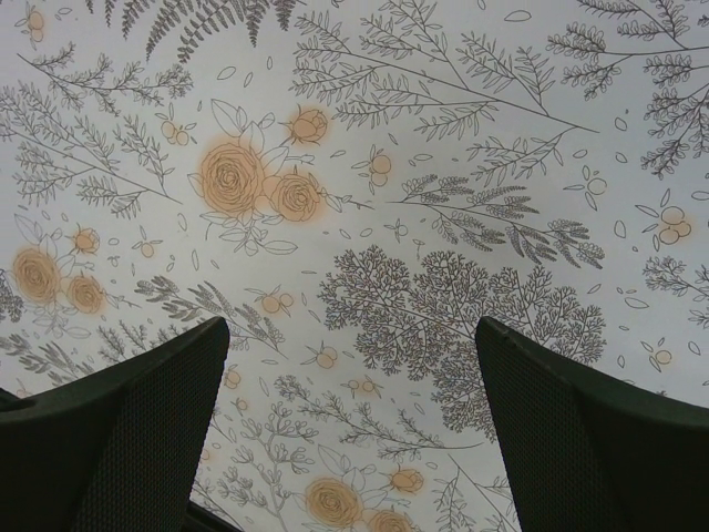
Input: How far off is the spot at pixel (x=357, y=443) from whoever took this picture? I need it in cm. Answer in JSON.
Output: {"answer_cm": 28}
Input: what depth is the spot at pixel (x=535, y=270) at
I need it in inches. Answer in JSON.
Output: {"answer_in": 9}
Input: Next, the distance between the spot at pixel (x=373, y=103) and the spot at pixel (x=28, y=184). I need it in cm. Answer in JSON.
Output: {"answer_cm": 24}
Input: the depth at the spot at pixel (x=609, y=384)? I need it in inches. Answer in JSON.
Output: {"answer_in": 3}
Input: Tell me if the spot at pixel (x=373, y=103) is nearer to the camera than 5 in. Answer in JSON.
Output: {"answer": false}
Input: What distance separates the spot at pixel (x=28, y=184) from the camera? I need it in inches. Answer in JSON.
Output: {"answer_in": 11}
